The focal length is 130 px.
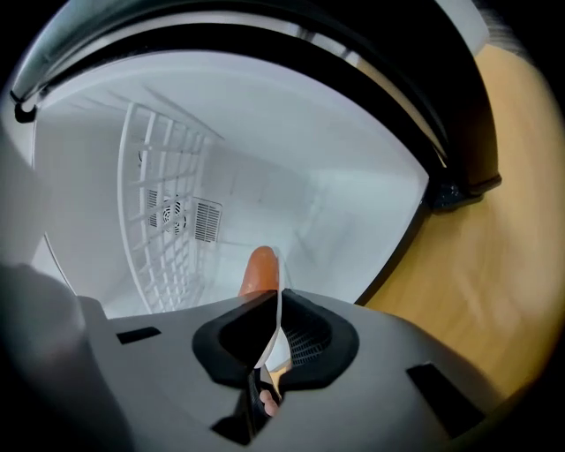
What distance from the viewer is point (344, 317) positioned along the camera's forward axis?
6.1 centimetres

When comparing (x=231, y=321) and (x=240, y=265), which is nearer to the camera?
(x=231, y=321)

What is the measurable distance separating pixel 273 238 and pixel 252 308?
9.00 inches

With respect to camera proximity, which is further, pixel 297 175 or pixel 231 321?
pixel 297 175

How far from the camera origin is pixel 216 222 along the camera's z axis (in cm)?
27.4

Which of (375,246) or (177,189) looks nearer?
(375,246)

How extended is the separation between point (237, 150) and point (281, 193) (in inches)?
4.70

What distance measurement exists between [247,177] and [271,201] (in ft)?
0.22

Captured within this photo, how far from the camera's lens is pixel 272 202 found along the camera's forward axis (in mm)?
270

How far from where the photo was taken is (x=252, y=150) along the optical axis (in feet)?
0.71

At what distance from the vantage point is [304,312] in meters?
0.08

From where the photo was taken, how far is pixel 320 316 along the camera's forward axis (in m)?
0.06

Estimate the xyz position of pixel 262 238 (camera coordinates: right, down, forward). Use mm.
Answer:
(-44, 34, 299)

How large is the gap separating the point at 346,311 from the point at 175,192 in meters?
0.32

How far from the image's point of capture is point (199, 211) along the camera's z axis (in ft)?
0.85

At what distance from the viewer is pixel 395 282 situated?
97 millimetres

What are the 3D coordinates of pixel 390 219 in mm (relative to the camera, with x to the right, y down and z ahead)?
(73, -3, 75)
